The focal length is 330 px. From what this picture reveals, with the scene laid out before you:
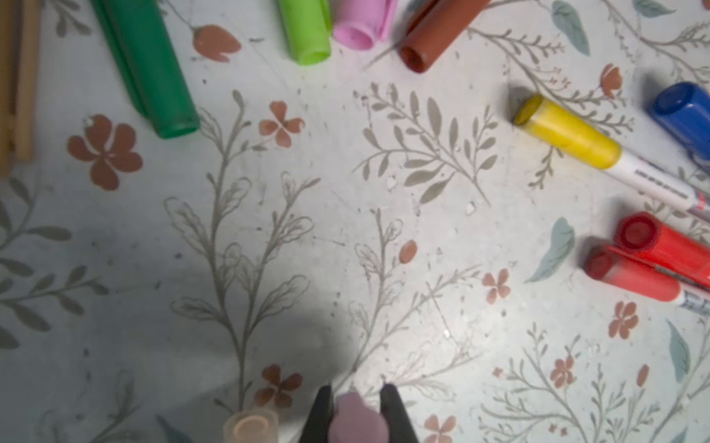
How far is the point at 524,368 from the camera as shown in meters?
0.130

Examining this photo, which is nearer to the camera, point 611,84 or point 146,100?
point 146,100

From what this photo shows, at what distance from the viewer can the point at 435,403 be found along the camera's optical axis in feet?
0.394

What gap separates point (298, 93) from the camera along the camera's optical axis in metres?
0.097

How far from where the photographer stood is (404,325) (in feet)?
0.373

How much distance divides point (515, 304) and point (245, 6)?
13.1cm

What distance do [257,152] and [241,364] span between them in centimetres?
6.0

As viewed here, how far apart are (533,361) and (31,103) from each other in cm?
17.6

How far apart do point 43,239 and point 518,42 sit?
0.155m

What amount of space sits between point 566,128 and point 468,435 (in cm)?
11.1

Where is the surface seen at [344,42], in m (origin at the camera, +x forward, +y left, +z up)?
(0.097, 0.003, 0.050)

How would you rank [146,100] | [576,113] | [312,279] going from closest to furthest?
[146,100] < [312,279] < [576,113]

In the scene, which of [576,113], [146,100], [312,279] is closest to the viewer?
[146,100]

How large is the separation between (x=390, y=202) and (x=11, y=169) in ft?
0.327

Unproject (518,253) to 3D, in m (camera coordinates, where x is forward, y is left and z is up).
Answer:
(0.124, -0.062, -0.011)

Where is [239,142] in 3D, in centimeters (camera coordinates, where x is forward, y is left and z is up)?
(9.4, 3.3, 2.1)

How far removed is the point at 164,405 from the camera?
95mm

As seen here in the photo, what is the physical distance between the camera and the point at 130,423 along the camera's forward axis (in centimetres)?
9.3

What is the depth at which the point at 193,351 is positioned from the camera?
0.096m

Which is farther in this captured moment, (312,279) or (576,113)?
(576,113)

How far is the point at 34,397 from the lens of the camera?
0.284 ft

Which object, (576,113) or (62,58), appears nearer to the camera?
(62,58)

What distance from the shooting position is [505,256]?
0.401 ft
